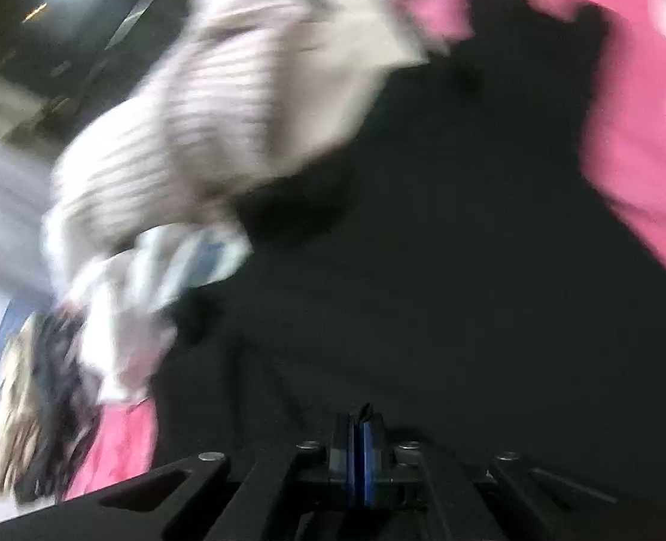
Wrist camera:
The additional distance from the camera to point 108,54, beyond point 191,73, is 86.5 inches.
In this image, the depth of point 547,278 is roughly 5.6 inches.
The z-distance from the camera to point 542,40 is 7.7 inches.
